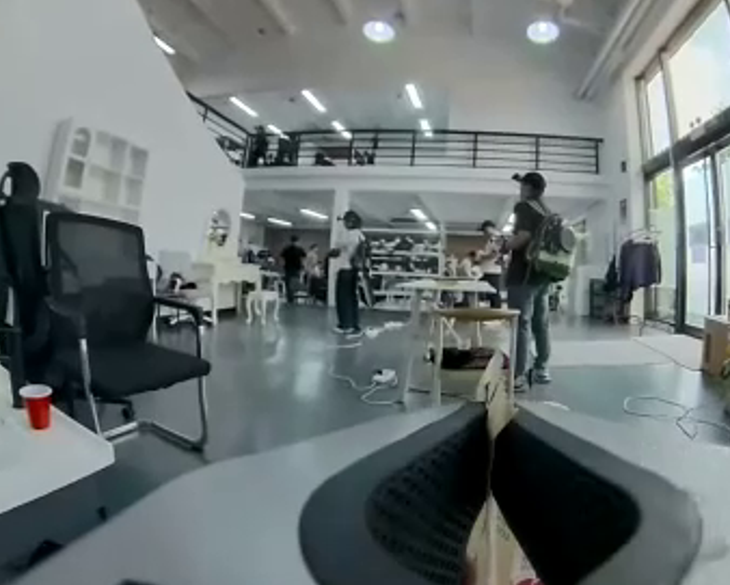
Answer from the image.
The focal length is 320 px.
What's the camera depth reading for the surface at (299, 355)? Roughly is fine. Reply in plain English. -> The picture puts the surface at (299, 355) at a depth of 11 feet.
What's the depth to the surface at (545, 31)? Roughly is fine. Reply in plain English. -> The z-distance from the camera to the surface at (545, 31) is 11 feet.
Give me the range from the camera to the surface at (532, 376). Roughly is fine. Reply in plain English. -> Judging by eye, the surface at (532, 376) is 8 feet from the camera.
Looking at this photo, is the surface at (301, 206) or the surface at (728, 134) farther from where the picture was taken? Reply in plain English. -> Looking at the surface at (301, 206) and the surface at (728, 134), the one further back is the surface at (301, 206).
